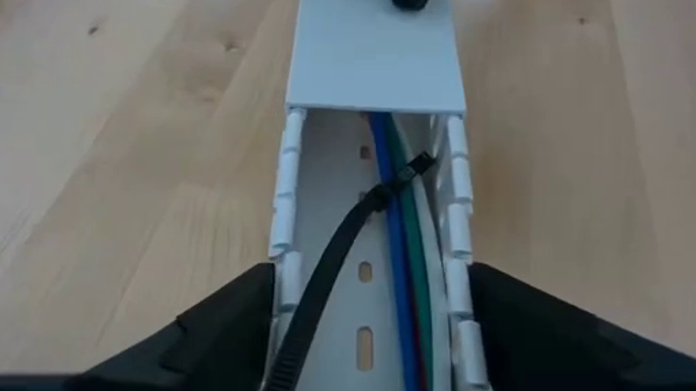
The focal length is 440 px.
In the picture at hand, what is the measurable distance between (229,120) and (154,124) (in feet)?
0.102

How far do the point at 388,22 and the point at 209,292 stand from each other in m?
0.102

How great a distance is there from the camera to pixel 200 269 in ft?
0.476

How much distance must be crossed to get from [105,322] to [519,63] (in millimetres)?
197

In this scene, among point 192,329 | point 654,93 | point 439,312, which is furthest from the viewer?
point 654,93

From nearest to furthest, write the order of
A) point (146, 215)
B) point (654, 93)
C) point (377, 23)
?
point (377, 23) < point (146, 215) < point (654, 93)

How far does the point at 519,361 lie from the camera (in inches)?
3.25

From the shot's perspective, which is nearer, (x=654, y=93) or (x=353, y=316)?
(x=353, y=316)

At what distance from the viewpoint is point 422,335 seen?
116 millimetres

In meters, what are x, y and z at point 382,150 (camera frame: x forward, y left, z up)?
(0.146, -0.011, 0.015)

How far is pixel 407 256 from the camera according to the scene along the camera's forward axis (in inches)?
5.06

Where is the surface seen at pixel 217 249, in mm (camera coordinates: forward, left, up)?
(149, 45, -19)

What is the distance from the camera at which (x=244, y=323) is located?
0.080m

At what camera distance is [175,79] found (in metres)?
0.195

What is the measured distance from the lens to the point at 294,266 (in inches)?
4.01

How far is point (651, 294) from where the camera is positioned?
0.143 m

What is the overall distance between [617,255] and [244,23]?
19.0 cm

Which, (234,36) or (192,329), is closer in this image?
(192,329)

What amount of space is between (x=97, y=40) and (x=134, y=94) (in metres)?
0.047

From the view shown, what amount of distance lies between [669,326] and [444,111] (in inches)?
3.90

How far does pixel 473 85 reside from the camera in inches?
7.73

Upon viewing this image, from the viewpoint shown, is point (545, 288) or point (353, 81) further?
point (545, 288)

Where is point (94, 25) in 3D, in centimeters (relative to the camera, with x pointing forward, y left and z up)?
(21.7, 12.7, 8.5)
